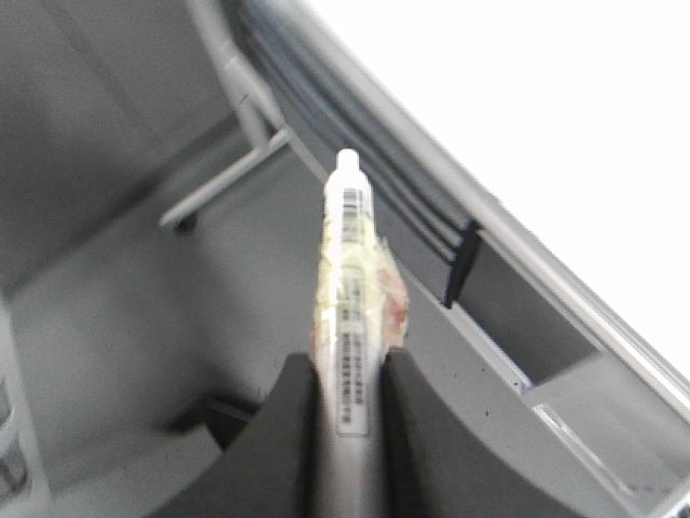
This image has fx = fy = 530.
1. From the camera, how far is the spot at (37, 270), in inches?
49.1in.
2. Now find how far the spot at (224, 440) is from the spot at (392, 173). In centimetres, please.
67.1cm.
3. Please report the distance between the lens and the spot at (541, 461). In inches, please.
40.2in.
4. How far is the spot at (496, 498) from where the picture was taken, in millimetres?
64mm.
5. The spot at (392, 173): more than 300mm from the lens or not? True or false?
True.
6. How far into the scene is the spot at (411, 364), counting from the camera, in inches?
4.2in.
